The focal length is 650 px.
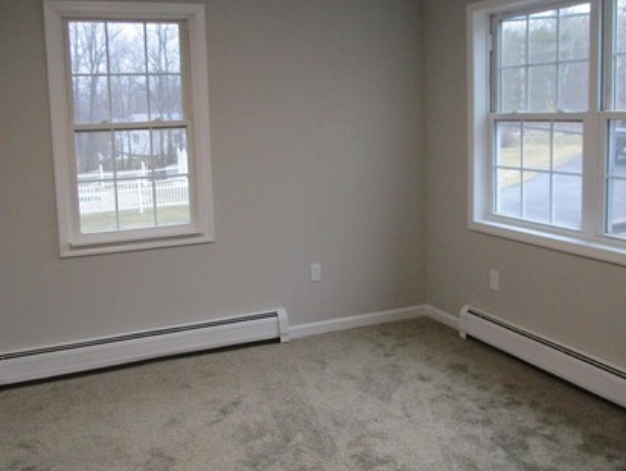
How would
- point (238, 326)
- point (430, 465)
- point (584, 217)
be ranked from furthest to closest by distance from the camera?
1. point (238, 326)
2. point (584, 217)
3. point (430, 465)

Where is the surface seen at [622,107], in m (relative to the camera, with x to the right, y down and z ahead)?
(1.56, -0.65, 3.24)

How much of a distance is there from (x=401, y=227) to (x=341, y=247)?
483 millimetres

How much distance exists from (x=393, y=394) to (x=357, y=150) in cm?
168

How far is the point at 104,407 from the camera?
3.44 metres

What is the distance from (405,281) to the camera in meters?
4.72

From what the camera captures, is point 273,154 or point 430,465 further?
point 273,154

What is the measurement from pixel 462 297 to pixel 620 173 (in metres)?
1.46

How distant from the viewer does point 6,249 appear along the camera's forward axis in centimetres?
366

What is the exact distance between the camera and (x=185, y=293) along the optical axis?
4.10m

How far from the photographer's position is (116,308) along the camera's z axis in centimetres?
395

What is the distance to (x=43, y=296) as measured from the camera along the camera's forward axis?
378 centimetres

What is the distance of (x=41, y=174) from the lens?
3657 mm

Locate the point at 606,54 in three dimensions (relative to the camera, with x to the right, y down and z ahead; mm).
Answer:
(1506, -929, 3265)

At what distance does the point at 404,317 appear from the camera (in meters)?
4.73

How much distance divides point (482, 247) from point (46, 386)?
274 cm

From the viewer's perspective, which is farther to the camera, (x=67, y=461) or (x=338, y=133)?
(x=338, y=133)

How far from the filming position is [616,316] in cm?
328

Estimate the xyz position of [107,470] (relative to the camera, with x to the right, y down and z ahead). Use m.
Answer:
(-0.88, 1.00, 2.85)

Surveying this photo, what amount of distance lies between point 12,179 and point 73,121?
18.6 inches

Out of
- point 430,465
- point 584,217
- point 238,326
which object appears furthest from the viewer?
point 238,326

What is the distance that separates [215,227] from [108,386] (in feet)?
3.65

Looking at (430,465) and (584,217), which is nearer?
(430,465)
